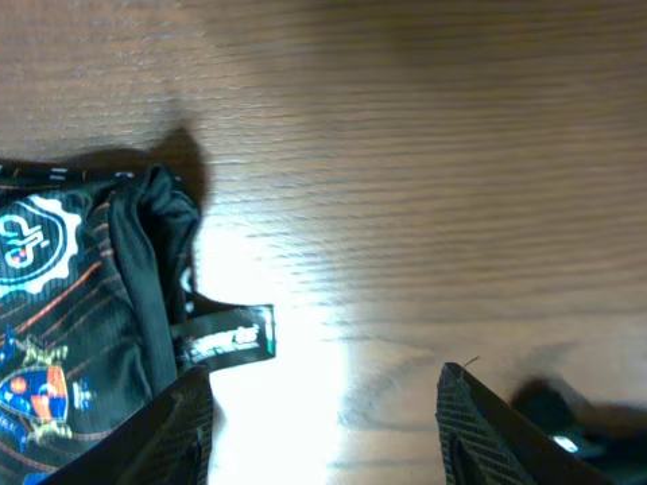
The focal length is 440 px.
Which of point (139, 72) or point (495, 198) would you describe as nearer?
point (139, 72)

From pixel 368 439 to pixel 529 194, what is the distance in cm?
15.3

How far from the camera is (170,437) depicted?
7.0 cm

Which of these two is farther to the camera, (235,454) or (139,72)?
(235,454)

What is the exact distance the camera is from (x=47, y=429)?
0.195 m

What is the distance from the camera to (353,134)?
0.618ft

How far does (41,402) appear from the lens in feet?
0.627

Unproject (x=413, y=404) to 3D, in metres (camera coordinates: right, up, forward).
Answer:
(0.048, -0.087, 0.235)

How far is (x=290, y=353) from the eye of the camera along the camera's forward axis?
21.8 centimetres

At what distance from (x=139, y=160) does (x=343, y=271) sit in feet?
0.334

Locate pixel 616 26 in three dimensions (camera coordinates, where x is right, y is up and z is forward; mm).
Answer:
(126, 93, 186)

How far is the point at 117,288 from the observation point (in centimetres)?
18.5

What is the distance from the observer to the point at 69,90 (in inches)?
6.75

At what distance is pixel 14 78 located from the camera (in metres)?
0.168

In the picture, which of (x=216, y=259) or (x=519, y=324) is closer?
(x=216, y=259)

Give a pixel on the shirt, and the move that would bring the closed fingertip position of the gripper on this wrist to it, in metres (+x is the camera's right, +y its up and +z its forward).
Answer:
(30, 297), offset (-0.123, 0.011, 0.087)

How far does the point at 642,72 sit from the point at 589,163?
4.4 centimetres

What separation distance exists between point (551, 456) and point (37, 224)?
19.0 cm
